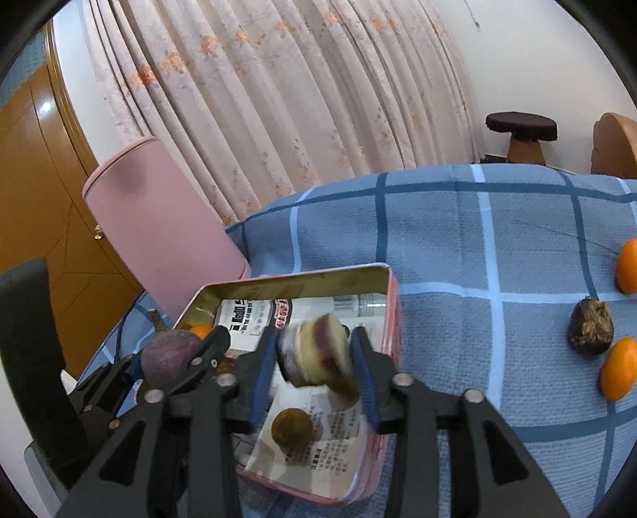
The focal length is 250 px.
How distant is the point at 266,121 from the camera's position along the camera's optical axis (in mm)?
845

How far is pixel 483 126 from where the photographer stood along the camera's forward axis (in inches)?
60.27

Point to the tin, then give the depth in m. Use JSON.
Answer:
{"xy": [392, 315], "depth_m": 0.137}

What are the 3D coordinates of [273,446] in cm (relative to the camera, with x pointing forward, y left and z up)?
(13.5, 2.6, -11.8)

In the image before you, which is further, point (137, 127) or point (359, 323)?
point (137, 127)

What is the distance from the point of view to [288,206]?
303 millimetres

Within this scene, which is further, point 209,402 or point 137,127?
point 137,127

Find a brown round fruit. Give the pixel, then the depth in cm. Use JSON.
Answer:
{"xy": [292, 430], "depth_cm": 12.1}

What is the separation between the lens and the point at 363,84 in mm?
904

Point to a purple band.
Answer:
(315, 351)

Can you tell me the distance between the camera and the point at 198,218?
0.258 meters

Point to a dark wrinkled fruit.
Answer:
[591, 327]

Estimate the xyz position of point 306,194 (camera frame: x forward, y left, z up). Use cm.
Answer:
(30.9, 0.6, 10.3)

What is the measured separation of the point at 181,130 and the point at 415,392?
0.943m

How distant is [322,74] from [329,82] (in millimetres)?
54

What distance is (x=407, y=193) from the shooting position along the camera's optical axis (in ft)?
0.718

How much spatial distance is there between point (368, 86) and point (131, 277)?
1404 millimetres

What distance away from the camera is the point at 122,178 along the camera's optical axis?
7.00 inches

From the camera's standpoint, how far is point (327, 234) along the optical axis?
26.2 cm

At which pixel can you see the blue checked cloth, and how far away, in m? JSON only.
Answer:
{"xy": [478, 239], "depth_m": 0.178}

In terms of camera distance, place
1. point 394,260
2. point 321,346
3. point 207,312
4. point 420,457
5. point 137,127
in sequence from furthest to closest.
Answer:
point 137,127 → point 207,312 → point 394,260 → point 321,346 → point 420,457

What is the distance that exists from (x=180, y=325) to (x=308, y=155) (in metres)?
0.997
